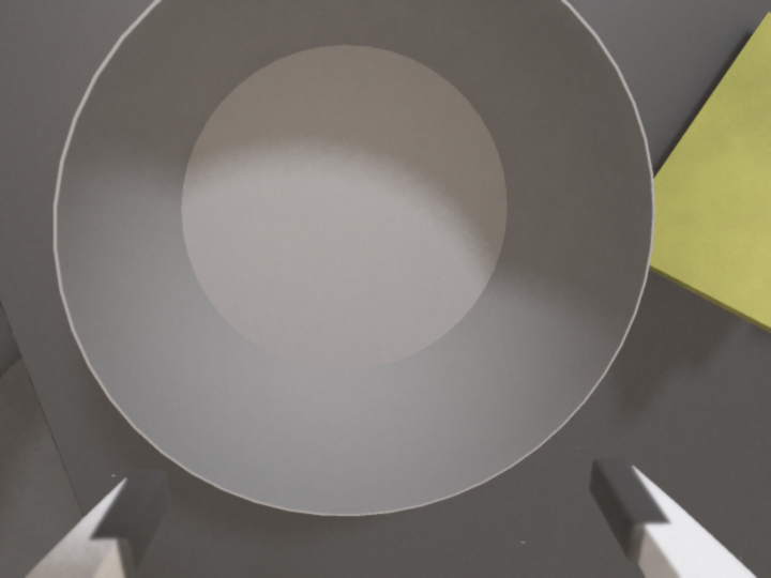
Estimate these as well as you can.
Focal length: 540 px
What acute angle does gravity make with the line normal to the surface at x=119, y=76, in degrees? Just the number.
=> 85
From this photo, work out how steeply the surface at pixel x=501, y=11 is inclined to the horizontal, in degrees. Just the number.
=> 80
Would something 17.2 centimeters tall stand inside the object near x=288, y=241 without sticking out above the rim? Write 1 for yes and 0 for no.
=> 0
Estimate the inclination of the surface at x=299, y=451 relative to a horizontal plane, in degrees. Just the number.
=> 79
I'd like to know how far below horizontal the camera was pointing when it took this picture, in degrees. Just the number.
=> 70
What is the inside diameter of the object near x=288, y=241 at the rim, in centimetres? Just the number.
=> 22.6
